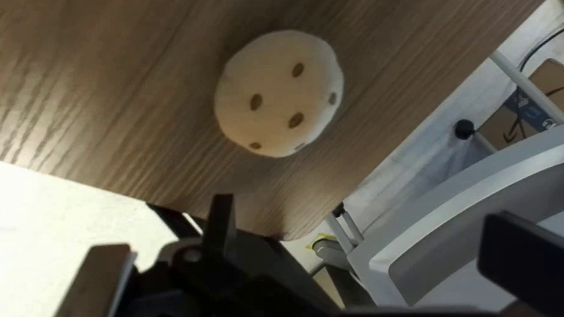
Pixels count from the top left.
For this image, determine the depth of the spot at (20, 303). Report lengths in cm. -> 131.0 centimeters
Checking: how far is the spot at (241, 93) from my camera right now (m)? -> 0.166 meters
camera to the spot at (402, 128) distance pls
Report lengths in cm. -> 24.3 centimeters
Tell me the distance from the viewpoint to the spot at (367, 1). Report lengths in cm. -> 18.6 centimeters
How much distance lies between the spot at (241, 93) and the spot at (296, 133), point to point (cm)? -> 2.6 centimeters
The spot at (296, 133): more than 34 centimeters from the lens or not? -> Nope
